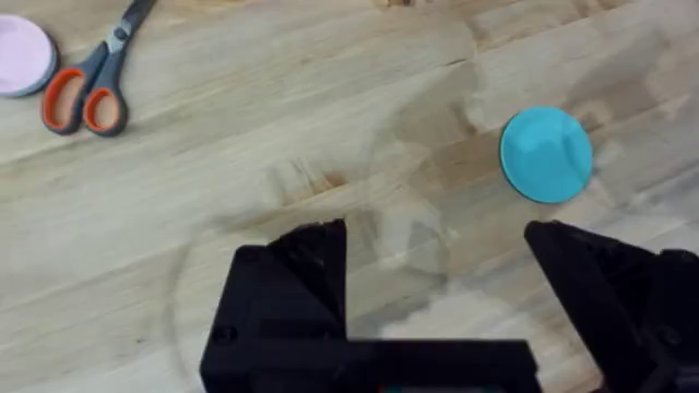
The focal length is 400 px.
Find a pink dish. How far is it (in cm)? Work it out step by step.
Position in the image: (27, 50)
Edges: (28, 21), (28, 93)
Apparent size = 93 - 21 = 72 px
Real size ≈ 7.2 cm
Depth = focal length * real size / apparent size = 400 * 7.2 / 72 = 40.0 cm
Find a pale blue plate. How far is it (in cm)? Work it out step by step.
Position in the image: (544, 143)
Edges: (546, 107), (546, 202)
Apparent size = 202 - 107 = 95 px
Real size ≈ 11.3 cm
Depth = focal length * real size / apparent size = 400 * 11.3 / 95 = 47.6 cm
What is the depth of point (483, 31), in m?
0.479
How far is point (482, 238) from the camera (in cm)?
45.0
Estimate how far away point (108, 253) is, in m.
0.396
